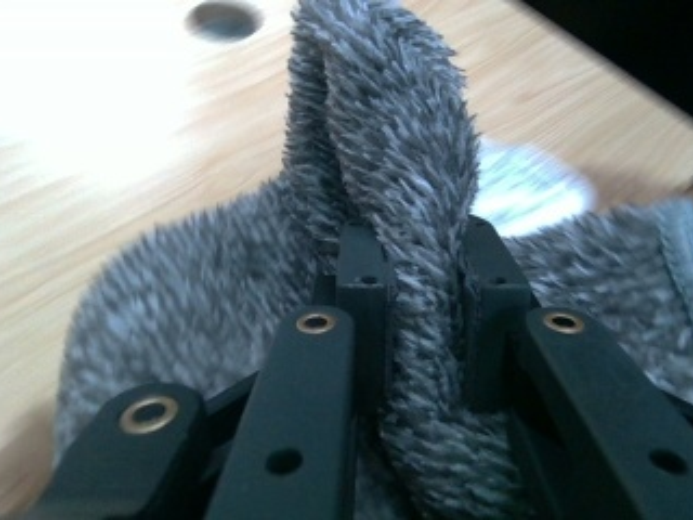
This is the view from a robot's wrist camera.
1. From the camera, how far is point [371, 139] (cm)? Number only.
10.2
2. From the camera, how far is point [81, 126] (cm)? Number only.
28.2
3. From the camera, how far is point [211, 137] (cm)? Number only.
29.0
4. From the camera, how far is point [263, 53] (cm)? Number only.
34.1
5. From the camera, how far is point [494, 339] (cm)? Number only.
8.3
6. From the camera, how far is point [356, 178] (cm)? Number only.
10.4
